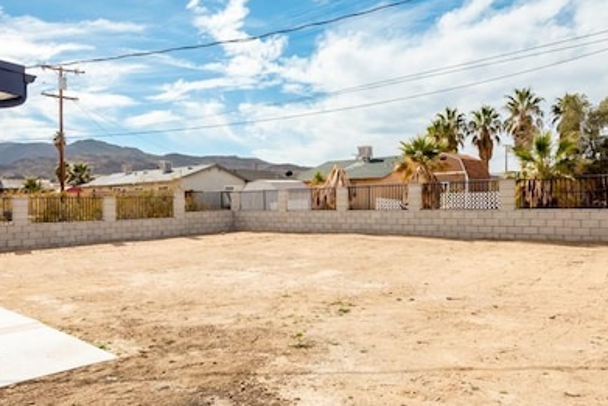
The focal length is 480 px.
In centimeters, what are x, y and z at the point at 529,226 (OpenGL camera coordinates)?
(704, -76, -1533)

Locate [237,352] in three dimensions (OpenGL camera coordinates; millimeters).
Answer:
(-734, -1638, -5224)

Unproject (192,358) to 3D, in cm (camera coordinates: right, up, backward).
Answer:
(-118, -164, -502)

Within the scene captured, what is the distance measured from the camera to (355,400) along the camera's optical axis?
3.95 metres

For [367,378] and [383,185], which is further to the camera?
[383,185]

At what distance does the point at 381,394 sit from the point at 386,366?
2.26ft

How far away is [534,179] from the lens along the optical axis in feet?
50.7

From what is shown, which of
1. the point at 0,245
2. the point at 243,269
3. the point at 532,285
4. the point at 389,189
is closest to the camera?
the point at 532,285

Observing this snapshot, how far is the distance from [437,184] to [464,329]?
1203cm

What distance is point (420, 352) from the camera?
5169mm

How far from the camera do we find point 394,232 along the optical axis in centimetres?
1811

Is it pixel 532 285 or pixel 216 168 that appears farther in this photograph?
pixel 216 168

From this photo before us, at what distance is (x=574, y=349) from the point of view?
5.17m

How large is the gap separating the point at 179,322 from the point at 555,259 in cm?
941

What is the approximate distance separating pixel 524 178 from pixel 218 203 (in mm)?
13234

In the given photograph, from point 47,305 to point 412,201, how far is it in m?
13.1

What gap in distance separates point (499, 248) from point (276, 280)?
24.6 ft

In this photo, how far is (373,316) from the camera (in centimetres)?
677

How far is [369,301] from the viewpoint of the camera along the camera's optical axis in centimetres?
783

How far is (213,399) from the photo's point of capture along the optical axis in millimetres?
3969

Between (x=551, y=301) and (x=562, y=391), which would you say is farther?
(x=551, y=301)

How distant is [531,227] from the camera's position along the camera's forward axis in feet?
50.2

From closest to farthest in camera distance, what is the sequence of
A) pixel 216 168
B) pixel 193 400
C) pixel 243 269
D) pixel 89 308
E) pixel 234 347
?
pixel 193 400 → pixel 234 347 → pixel 89 308 → pixel 243 269 → pixel 216 168
